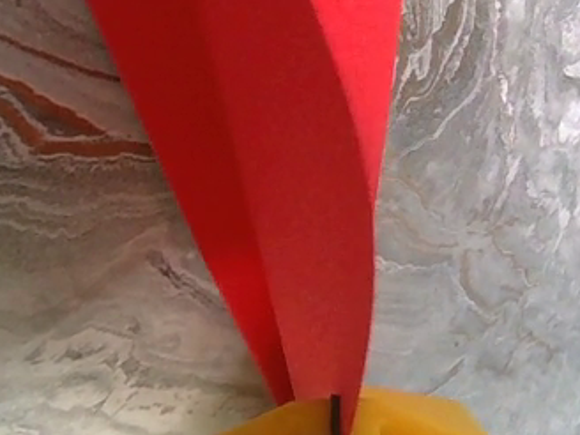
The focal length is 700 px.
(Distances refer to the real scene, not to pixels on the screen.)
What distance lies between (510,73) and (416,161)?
1.55 inches

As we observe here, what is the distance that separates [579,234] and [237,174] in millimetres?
204

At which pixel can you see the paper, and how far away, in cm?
[283,18], 8.8 cm

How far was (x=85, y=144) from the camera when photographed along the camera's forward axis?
96 millimetres

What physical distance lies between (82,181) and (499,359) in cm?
20.0

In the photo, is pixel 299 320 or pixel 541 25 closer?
pixel 299 320

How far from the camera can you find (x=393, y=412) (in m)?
0.08

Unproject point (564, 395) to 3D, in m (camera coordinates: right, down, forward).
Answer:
(0.142, 0.091, 0.354)

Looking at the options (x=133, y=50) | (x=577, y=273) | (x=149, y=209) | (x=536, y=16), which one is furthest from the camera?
(x=577, y=273)

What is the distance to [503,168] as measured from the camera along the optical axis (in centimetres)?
19.2

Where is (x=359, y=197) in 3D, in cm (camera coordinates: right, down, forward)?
(0.9, -0.3, 8.8)

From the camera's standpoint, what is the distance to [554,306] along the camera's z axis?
279mm

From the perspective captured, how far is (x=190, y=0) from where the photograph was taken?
0.09m

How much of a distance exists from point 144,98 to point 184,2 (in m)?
0.01

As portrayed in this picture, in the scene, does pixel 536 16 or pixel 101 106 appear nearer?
pixel 101 106

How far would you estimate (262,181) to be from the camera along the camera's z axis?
9.8 centimetres

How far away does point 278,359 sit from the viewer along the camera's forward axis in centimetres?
12.9

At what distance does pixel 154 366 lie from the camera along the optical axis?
12.4 centimetres
